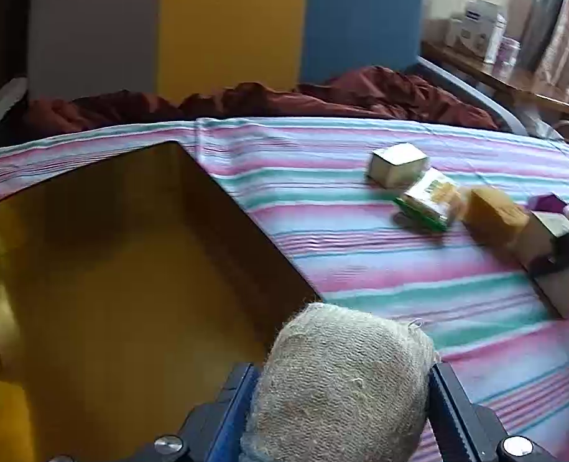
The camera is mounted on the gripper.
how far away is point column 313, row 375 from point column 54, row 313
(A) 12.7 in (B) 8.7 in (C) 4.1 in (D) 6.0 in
B
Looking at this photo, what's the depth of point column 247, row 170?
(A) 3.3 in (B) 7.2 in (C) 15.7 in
C
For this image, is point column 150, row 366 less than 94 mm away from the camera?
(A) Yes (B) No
B
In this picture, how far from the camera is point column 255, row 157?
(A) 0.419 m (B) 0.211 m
A
